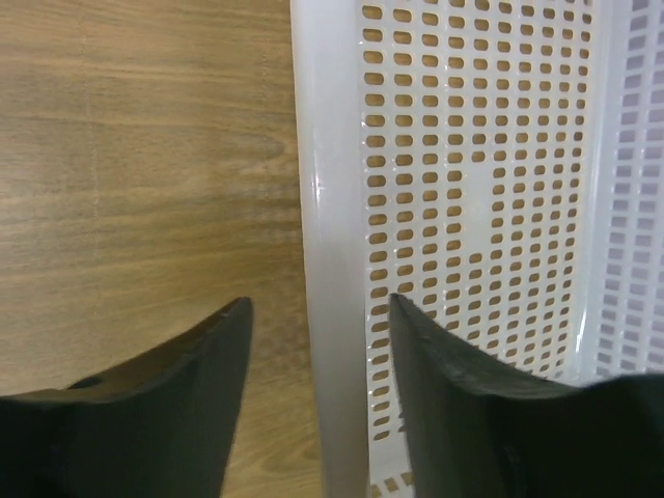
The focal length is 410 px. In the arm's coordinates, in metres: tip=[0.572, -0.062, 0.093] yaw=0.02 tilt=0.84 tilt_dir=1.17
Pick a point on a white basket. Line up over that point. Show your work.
White basket: pixel (482, 135)
Going straight down, the gripper lands at: (276, 279)
Gap right in the image: about 0.115 m
Gap up in the image: about 0.073 m
Image right, in the arm's axes = (cos(yaw), sin(yaw)) = (cos(0.02), sin(0.02)) = (1.000, 0.020)
Image up, in the arm's axes = (-sin(yaw), cos(yaw)) = (-0.020, 1.000)
Move = gap right * image right + gap up * image up = 0.115 * (1.000, 0.020) + 0.073 * (-0.020, 1.000) = (0.114, 0.075) m
Goal = tip + move = (0.572, -0.062) + (0.114, 0.075) = (0.686, 0.013) m
Distance to move = sqrt(0.114^2 + 0.075^2) = 0.136 m
Lined up before moving (within 0.02 m)? 0.136 >= 0.02, so no
